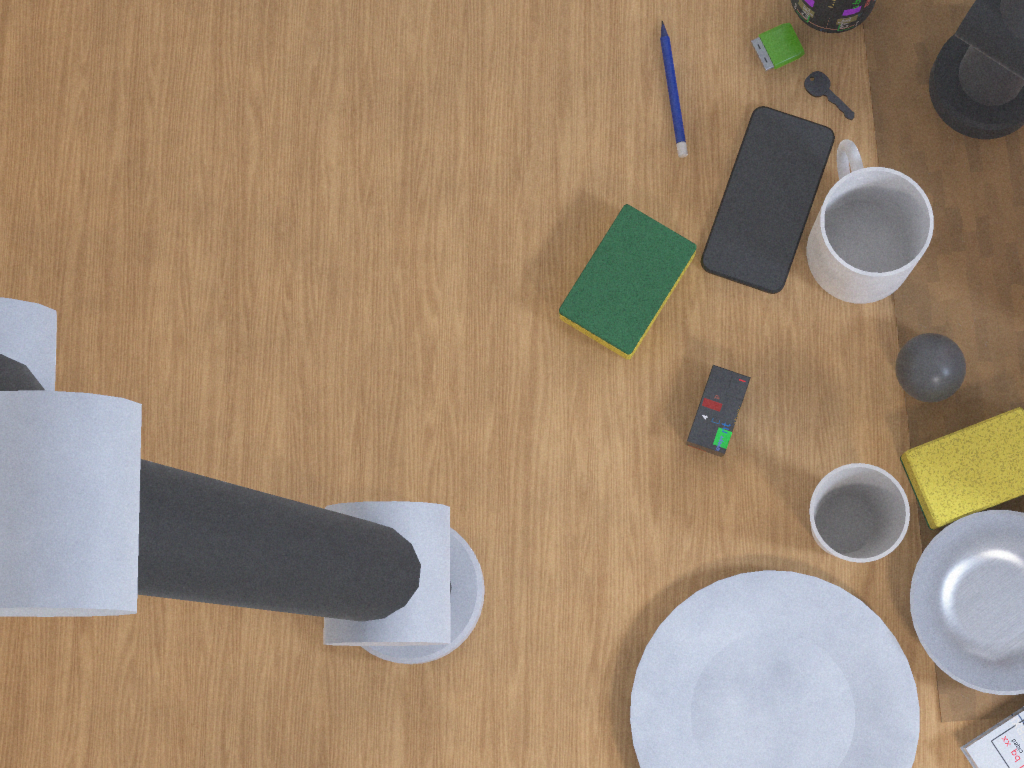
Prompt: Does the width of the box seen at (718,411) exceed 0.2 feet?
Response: nope

